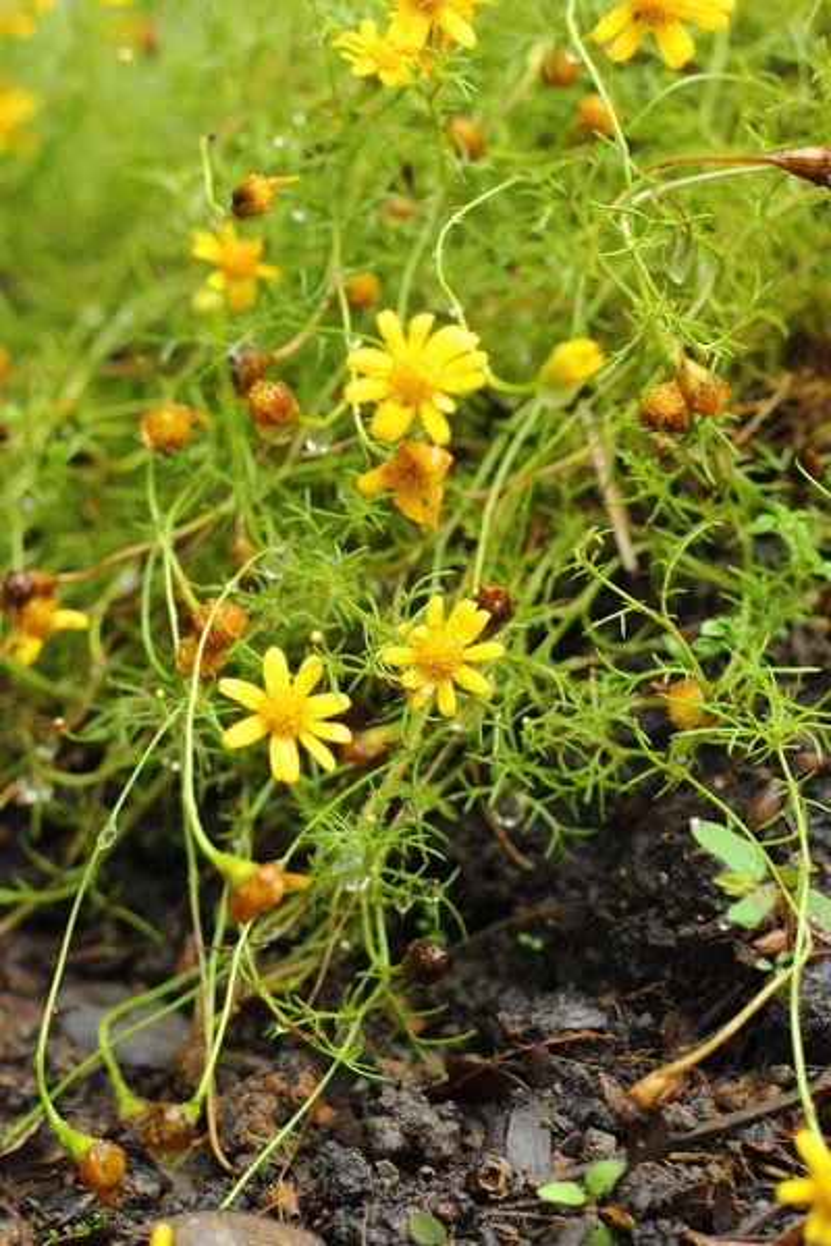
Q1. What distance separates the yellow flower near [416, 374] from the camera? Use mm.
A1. 225

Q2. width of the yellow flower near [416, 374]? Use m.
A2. 0.017

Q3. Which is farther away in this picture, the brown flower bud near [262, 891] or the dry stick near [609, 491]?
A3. dry stick

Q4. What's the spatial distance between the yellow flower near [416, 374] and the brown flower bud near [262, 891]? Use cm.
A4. 6.4

